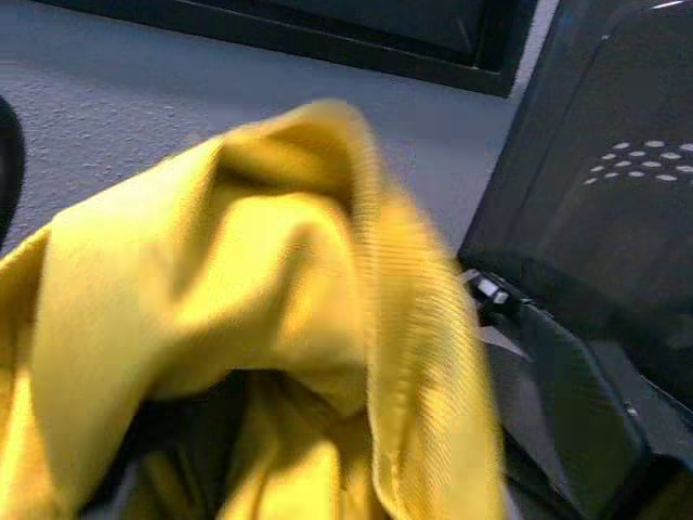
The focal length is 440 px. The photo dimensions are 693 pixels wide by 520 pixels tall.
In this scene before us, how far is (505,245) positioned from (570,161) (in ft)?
0.283

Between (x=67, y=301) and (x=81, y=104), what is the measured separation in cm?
39.1

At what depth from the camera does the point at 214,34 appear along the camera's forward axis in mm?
400

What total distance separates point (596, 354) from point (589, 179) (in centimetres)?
29.9

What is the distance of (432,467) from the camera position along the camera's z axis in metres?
0.074

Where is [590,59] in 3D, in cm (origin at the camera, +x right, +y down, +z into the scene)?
(19.0, -15.3, 34.1)

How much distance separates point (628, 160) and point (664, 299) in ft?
0.327

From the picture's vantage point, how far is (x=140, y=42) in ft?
1.236

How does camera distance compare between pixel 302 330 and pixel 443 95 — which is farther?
pixel 443 95

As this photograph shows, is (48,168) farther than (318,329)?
Yes

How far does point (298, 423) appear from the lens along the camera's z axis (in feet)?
0.282

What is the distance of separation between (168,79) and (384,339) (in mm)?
403

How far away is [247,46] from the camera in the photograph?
0.415m

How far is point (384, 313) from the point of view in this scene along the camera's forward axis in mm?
72

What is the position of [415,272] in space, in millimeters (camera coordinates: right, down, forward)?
(11, 3, 71)

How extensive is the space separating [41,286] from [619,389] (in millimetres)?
94

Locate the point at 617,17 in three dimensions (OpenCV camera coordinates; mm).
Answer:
(204, -178, 329)

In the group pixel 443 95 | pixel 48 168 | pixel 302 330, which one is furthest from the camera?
pixel 443 95

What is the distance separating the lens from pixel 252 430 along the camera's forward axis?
8.6 cm

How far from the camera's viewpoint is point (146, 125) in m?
0.401

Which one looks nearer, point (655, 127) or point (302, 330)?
point (302, 330)

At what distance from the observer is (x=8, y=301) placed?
70 mm

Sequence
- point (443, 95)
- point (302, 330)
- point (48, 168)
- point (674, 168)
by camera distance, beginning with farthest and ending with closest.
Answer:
point (443, 95) → point (48, 168) → point (674, 168) → point (302, 330)
